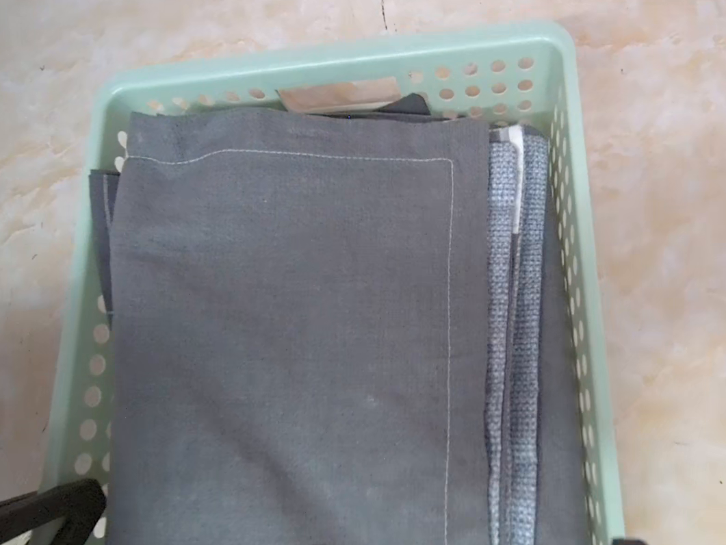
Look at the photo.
The folded grey pillowcase at x=291, y=341 appears at a camera distance of 23.2 centimeters.
When the point at x=89, y=294 and the point at x=182, y=20 are compared by camera distance, the farther is the point at x=182, y=20.
The range from the camera to the point at x=679, y=405 is 22.5 centimeters.
